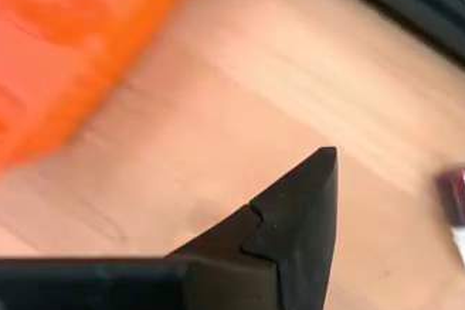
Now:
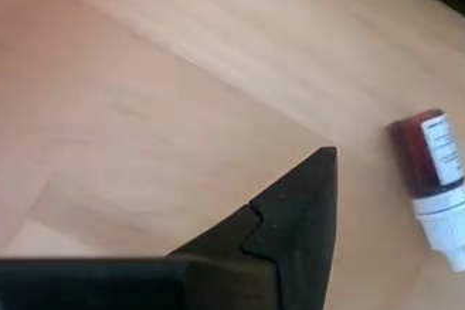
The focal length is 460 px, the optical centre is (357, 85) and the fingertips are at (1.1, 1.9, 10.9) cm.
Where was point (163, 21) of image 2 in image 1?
[278, 90]
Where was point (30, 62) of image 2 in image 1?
[186, 116]
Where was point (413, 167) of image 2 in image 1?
[455, 206]
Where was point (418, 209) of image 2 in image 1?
[457, 236]
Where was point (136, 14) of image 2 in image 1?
[259, 84]
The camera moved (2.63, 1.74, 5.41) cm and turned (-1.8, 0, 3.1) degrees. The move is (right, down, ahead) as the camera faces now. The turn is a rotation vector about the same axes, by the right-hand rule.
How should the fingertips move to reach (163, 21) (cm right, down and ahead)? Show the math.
Same point in image 1: (278, 90)
Lens distortion: small
Corrected for the turn = (278, 90) rotated by (1.8, 0, -3.1) degrees = (278, 80)
Shift in x = 278 - 163 = 115 px
Pixels from centre = 278 - 357 = -79 px
Depth = (focal length · move right - pixels from centre · move ahead) / shift = (460 · 2.63 - (-79) · 5.41) / 115 = (1209.8 - (-427.39)) / 115 = 1637.19 / 115 = 14.2 cm
Right of the camera = (x - centre x) · depth / focal length = (163 - 357) · 14.2 / 460 = -6.0 cm
Down from the camera = (y - centre y) · depth / focal length = (21 - 85) · 14.2 / 460 = -2.0 cm
Offset = (right, down, depth) - fingertips = (-6.0, -2.0, 14.2) - (1.1, 1.9, 10.9) = (-7.1, -3.9, 3.3) cm
Between the fingers? no
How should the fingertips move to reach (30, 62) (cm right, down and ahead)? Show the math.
Same point in image 1: (186, 116)
Lens distortion: small
Corrected for the turn = (186, 116) rotated by (1.8, 0, -3.1) degrees = (188, 111)
Shift in x = 188 - 30 = 158 px
Pixels from centre = 188 - 357 = -169 px
Depth = (focal length · move right - pixels from centre · move ahead) / shift = (460 · 2.63 - (-169) · 5.41) / 158 = (1209.8 - (-914.29)) / 158 = 2124.09 / 158 = 13.4 cm
Right of the camera ≈ -9.7 cm
Down from the camera ≈ -0.7 cm
Offset = (right, down, depth) - fingertips = (-9.7, -0.7, 13.4) - (1.1, 1.9, 10.9) = (-10.8, -2.6, 2.5) cm
Between the fingers? no
